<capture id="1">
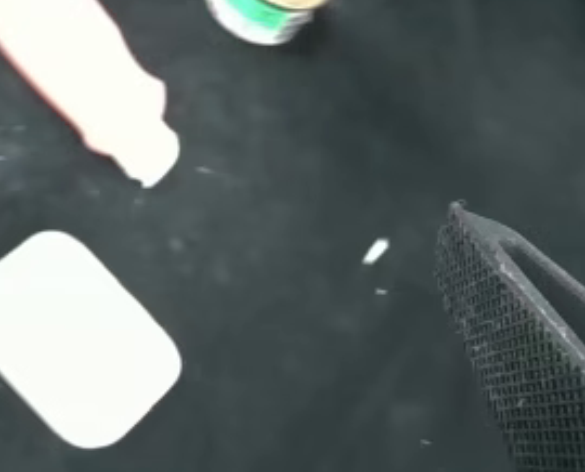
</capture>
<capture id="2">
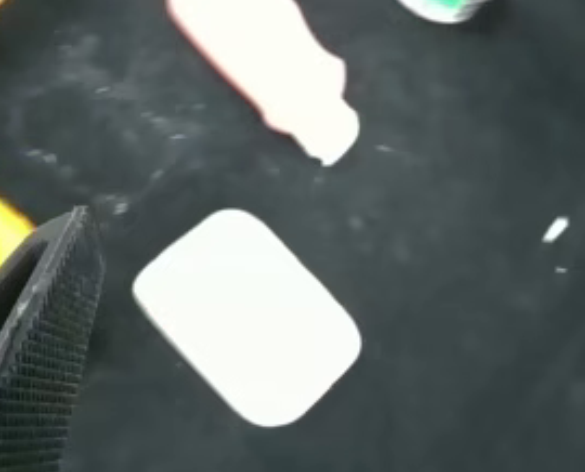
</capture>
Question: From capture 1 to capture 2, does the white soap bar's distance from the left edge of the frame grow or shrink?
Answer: grow

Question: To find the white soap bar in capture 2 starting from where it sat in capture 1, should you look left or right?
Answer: right

